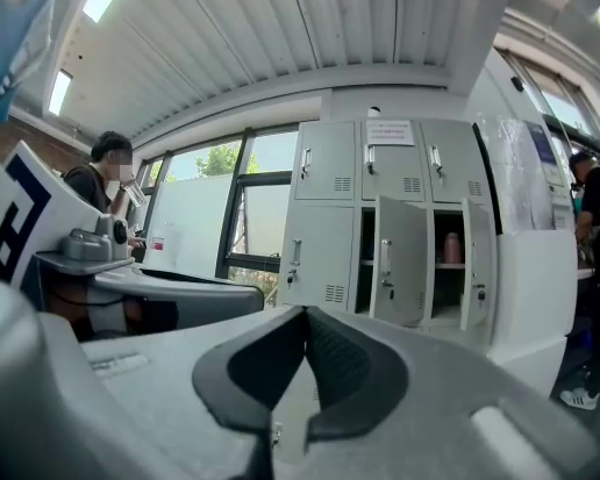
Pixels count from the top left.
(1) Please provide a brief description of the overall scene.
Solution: The photo shows an indoor room with large windows, a ribbed white ceiling and a grey metal locker cabinet. A person is at the left, and another is partly visible at the right edge. The dark jaws of a gripper are in the foreground.
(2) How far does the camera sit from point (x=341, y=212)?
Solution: About 69.5 cm
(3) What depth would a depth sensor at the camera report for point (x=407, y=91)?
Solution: About 107.4 cm
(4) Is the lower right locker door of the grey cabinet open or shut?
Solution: The lower right locker door is open.
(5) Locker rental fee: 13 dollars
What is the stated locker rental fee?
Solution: The stated locker rental fee is 13 dollars.
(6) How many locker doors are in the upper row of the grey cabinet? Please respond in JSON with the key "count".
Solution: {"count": 3}
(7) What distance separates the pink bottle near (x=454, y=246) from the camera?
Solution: About 60.1 cm
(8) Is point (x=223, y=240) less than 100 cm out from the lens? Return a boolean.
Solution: False
